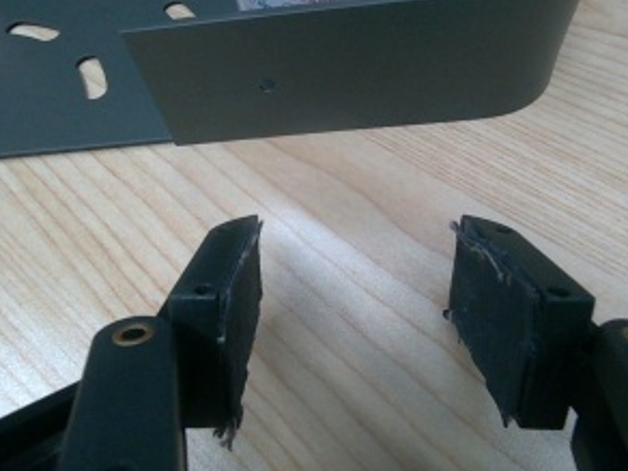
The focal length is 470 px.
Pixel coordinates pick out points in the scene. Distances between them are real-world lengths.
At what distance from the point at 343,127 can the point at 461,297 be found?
0.069 meters

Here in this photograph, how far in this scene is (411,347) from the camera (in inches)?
4.21

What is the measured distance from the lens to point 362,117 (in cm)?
13.7

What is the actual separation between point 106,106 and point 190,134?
3.7 centimetres

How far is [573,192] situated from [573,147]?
0.052 ft

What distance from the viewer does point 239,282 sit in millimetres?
77

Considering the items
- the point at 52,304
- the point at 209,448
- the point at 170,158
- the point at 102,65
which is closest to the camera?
the point at 209,448

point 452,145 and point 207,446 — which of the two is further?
point 452,145

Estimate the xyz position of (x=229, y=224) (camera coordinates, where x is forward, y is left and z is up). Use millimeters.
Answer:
(92, 17, 2)

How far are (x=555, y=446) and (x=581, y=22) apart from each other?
0.137m

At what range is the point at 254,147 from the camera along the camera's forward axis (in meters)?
0.142

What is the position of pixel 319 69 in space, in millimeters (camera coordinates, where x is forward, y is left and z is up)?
(122, -1, 43)

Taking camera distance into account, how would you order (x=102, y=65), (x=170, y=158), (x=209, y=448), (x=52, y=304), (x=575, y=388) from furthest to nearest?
1. (x=102, y=65)
2. (x=170, y=158)
3. (x=52, y=304)
4. (x=209, y=448)
5. (x=575, y=388)

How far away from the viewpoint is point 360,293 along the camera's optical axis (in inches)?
4.52

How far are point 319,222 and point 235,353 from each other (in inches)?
2.33

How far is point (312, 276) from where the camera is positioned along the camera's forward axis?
118mm

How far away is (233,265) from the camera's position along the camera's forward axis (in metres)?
0.076

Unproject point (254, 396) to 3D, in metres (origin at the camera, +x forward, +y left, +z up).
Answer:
(0.105, 0.013, -0.036)

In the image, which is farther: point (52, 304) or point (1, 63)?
point (1, 63)

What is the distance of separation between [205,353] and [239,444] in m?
0.042

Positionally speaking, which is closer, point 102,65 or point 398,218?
point 398,218

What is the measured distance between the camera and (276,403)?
0.103 m

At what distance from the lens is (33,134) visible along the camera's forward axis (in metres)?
0.153
